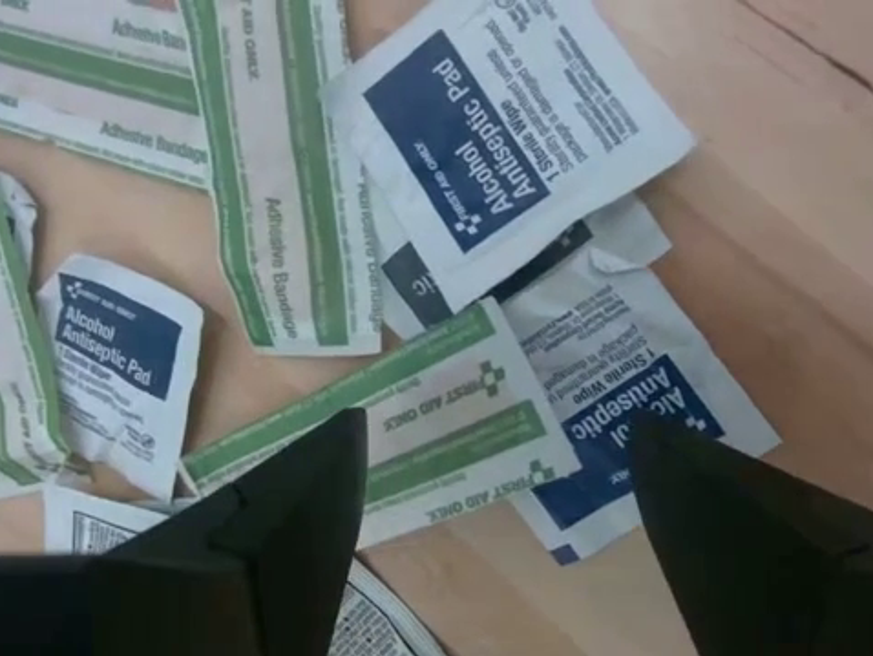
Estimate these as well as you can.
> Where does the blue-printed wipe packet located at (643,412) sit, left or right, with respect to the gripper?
right
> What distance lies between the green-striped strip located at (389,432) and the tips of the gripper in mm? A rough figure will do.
26mm
